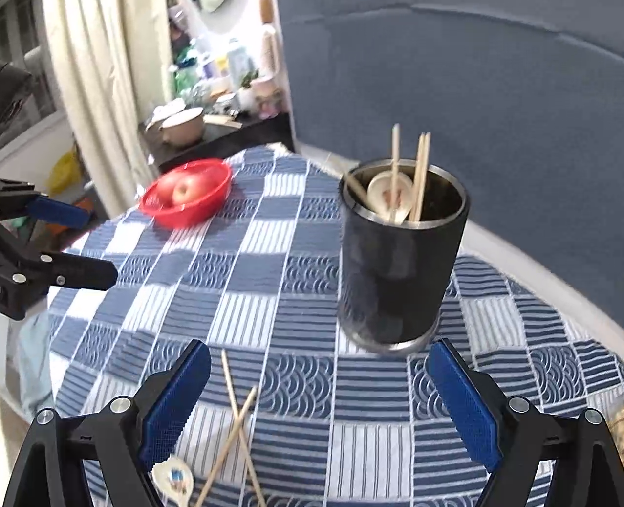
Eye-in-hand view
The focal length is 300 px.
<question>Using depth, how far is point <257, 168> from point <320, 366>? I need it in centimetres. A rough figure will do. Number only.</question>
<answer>45</answer>
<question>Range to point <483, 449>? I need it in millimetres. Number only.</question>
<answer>61</answer>
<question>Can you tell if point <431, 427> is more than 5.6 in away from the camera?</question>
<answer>yes</answer>
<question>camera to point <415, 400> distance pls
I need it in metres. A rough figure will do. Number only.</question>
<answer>0.25</answer>
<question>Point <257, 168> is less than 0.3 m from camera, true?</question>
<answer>no</answer>
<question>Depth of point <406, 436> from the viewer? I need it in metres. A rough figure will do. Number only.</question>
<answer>0.22</answer>
